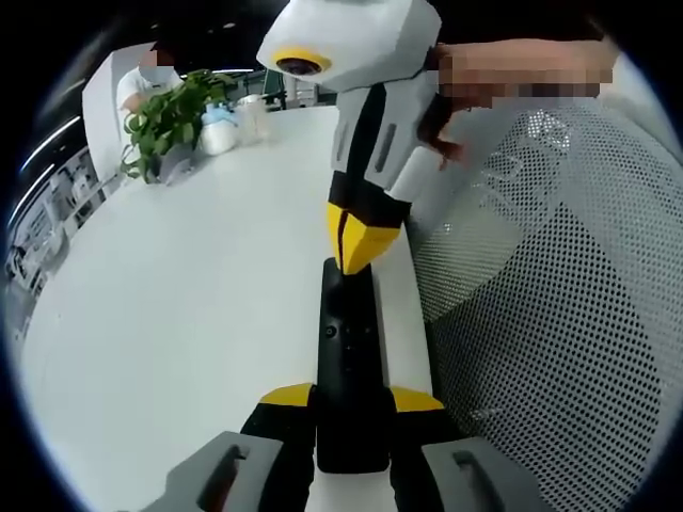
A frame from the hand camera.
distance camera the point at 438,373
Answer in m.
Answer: 0.137 m
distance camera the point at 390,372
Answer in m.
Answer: 0.131 m
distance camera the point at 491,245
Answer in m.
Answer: 0.139 m
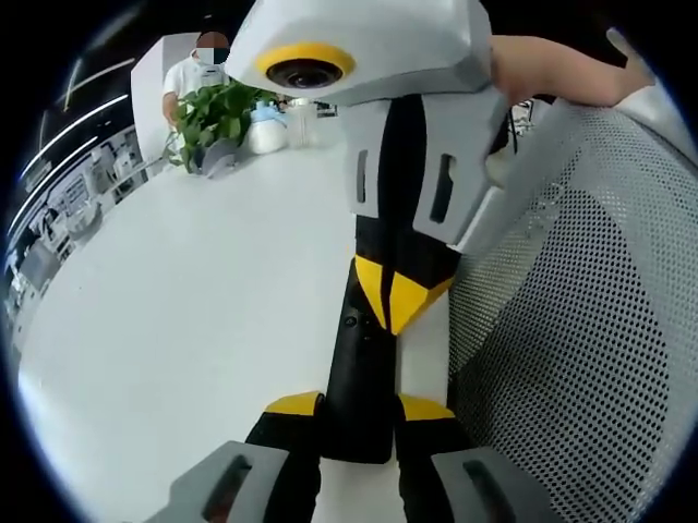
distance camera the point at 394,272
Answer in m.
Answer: 0.125 m
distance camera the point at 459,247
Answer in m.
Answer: 0.085 m
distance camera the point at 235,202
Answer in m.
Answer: 0.314 m
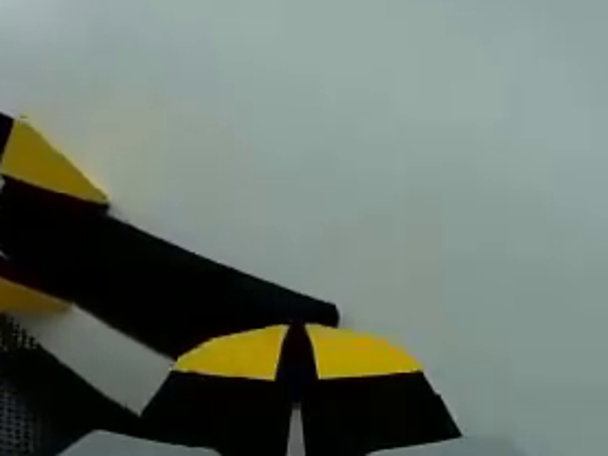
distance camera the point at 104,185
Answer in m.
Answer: 0.176 m
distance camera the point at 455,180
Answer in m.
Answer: 0.149 m
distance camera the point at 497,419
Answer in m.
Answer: 0.138 m
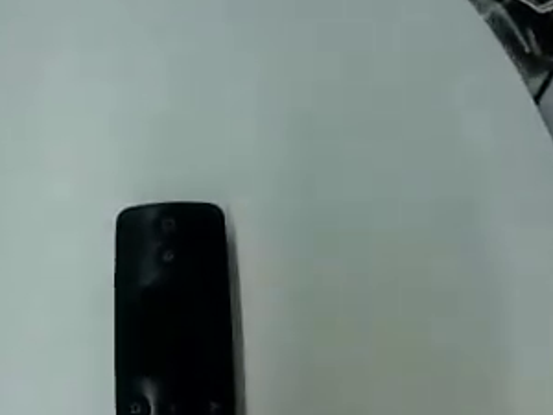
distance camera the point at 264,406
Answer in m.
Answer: 0.120 m
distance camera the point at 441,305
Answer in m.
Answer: 0.149 m
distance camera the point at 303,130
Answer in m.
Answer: 0.173 m
